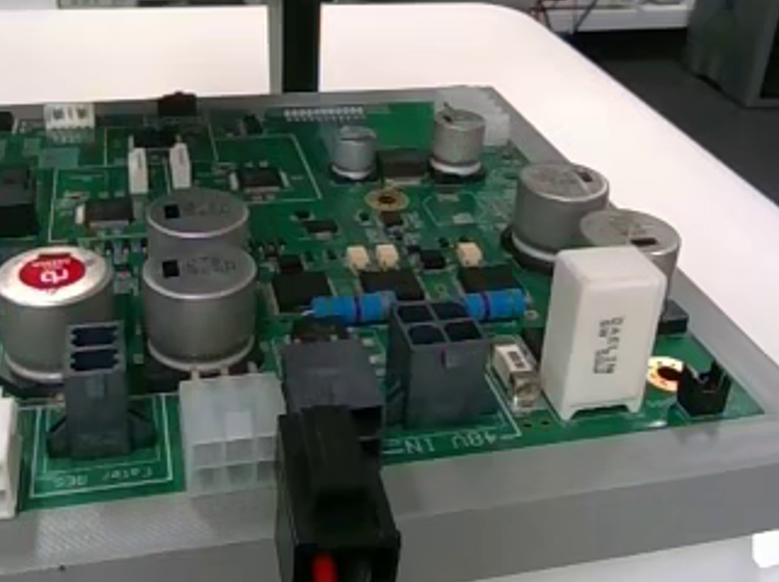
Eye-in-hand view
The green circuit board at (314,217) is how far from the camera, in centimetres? 20.7 cm.
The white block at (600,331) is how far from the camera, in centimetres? 14.0 cm.
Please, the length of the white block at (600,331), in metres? 0.024 m.
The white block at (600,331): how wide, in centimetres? 1.6 cm.
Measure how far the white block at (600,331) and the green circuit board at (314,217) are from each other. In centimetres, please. 8.2 cm.
